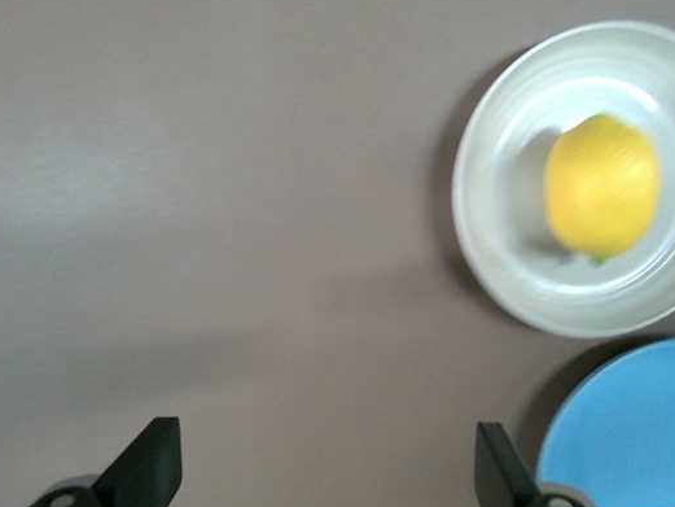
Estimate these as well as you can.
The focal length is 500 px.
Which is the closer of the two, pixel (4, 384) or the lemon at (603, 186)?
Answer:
The lemon at (603, 186)
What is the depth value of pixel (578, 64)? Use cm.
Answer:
31.0 centimeters
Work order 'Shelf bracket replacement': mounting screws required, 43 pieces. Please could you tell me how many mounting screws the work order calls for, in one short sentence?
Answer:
The work order calls for 43 mounting screws.
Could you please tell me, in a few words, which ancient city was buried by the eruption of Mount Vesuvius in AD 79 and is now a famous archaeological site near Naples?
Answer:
Pompeii
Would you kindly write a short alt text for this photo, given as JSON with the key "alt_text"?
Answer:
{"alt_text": "Lemon in a white dish beside a partly visible blue round item, seen from above a gripper"}
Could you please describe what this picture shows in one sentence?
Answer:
A yellow lemon sits in a white dish on a plain greyish-brown surface, with part of a blue round item below it and two dark gripper fingers at the bottom edge.
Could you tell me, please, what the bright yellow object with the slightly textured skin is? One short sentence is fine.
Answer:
It is a lemon.
